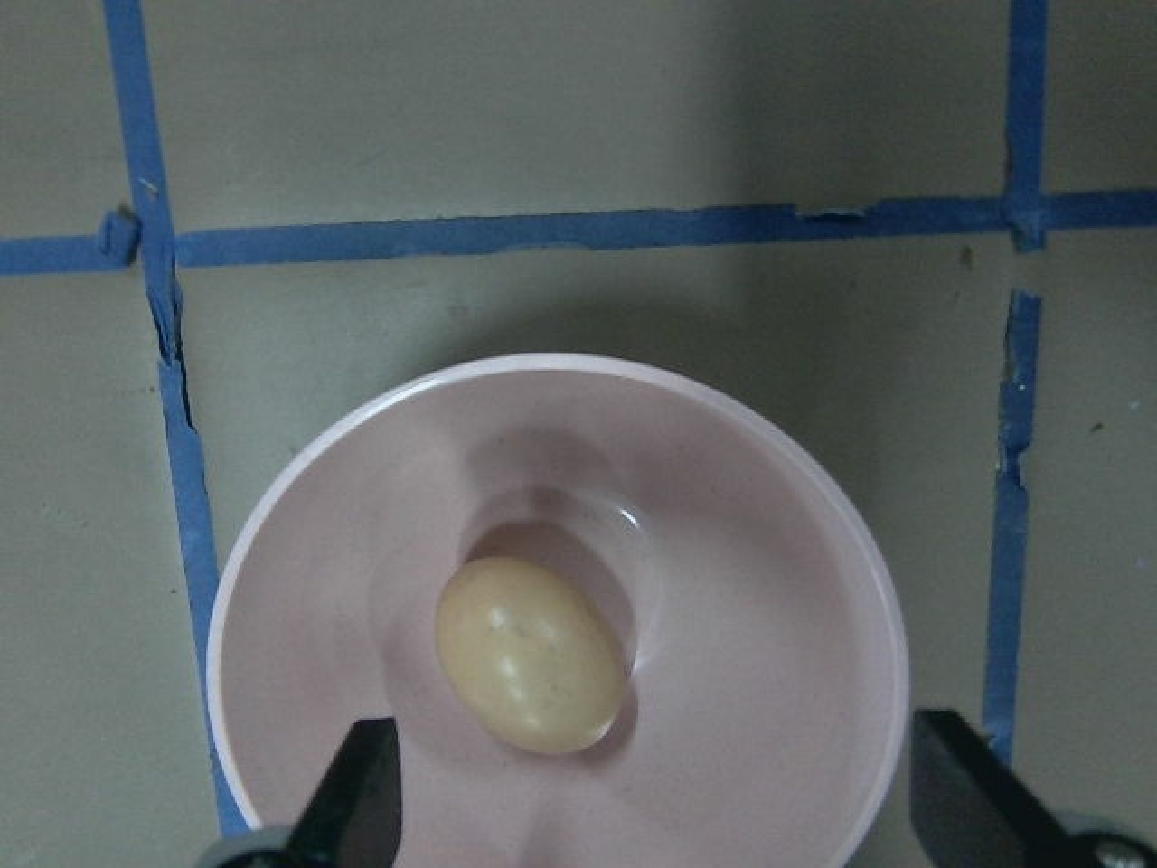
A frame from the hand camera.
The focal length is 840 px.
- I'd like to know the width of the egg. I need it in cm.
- Looks like 5.7 cm.
